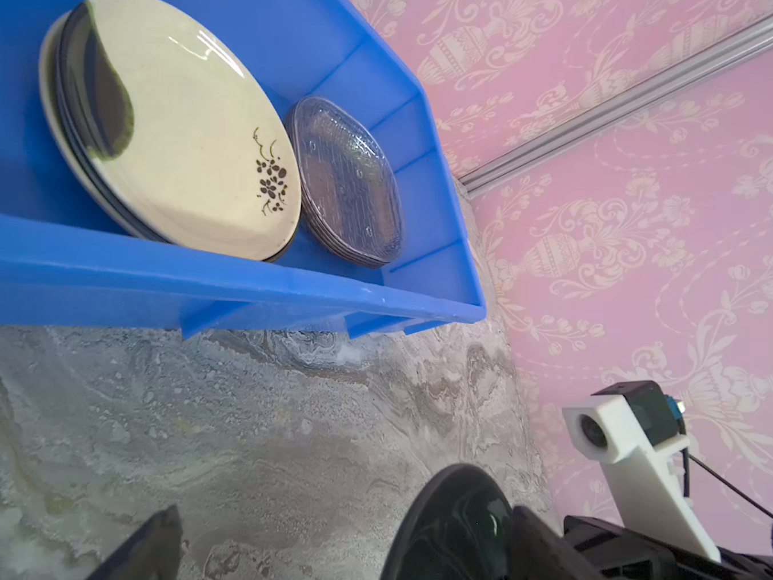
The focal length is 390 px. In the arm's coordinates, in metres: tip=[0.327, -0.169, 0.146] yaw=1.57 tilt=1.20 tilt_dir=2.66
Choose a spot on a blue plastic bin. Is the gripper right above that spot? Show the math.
Blue plastic bin: at (25, 254)
Where the gripper would land: (111, 530)
Gap right in the picture ≈ -0.075 m
Gap up in the picture ≈ 0.052 m
Picture right, in the arm's axes = (cos(yaw), sin(yaw)) = (cos(1.57), sin(1.57)) = (0.001, 1.000)
Picture up, in the arm's axes = (-sin(yaw), cos(yaw)) = (-1.000, 0.001)
Move = gap right × picture right + gap up × picture up = -0.075 × (0.001, 1.000) + 0.052 × (-1.000, 0.001) = (-0.052, -0.075) m
New position = tip + move = (0.327, -0.169) + (-0.052, -0.075) = (0.275, -0.244) m
Distance to move = √((-0.052)² + (-0.075)²) = 0.091 m
Lined up (within 0.02 m)? 0.091 ≥ 0.02, so no
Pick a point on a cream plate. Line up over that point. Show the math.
Cream plate: at (162, 116)
Where the gripper would land: (111, 530)
Gap right in the picture ≈ -0.038 m (as if seen from straight overhead; perspective puts the point's pixel right of the landing spot)
Gap up in the picture ≈ 0.201 m
Picture right, in the arm's axes = (cos(yaw), sin(yaw)) = (cos(1.57), sin(1.57)) = (0.001, 1.000)
Picture up, in the arm's axes = (-sin(yaw), cos(yaw)) = (-1.000, 0.001)
Move = gap right × picture right + gap up × picture up = -0.038 × (0.001, 1.000) + 0.201 × (-1.000, 0.001) = (-0.201, -0.038) m
New position = tip + move = (0.327, -0.169) + (-0.201, -0.038) = (0.126, -0.207) m
Distance to move = √((-0.201)² + (-0.038)²) = 0.205 m
Lined up before moving (within 0.02 m)? 0.205 ≥ 0.02, so no
